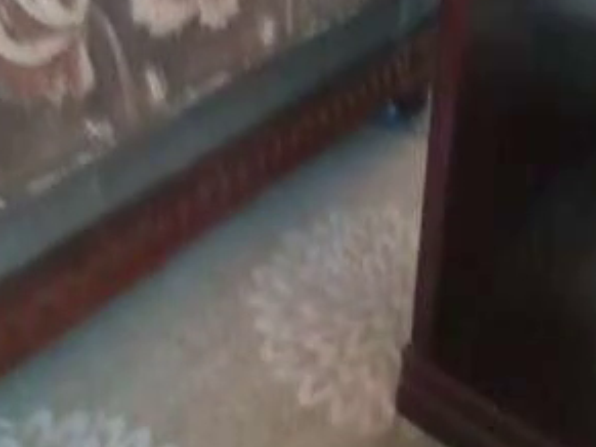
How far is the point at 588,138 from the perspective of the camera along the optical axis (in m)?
0.623

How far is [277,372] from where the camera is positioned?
895 mm

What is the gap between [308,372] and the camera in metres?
0.896

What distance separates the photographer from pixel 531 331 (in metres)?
0.707

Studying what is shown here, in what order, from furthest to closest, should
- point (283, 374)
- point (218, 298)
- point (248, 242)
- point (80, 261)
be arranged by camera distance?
point (248, 242)
point (218, 298)
point (283, 374)
point (80, 261)

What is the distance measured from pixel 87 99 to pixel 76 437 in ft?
1.070

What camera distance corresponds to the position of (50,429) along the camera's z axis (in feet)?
2.686

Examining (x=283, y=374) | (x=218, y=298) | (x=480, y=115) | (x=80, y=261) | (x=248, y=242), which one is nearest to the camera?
(x=480, y=115)

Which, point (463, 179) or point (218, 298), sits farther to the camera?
point (218, 298)

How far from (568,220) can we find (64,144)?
498 mm

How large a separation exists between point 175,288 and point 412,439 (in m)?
0.412

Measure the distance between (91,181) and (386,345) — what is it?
428mm

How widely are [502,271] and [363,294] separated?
33.1 cm

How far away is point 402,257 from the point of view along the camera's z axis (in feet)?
3.571

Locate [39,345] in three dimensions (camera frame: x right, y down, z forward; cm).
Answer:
(-31.0, 11.0, 78.5)

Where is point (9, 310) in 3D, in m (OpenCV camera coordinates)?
(-0.330, 0.075, 0.748)

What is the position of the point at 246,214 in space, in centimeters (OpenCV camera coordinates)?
(-9.1, -1.2, 118.2)

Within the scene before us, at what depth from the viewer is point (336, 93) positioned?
1.181 meters

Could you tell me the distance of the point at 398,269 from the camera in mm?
1064

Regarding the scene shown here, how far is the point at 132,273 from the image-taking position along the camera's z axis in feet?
2.875

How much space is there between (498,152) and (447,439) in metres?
0.274

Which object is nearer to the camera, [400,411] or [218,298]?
[400,411]

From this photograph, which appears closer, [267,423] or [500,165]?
[500,165]
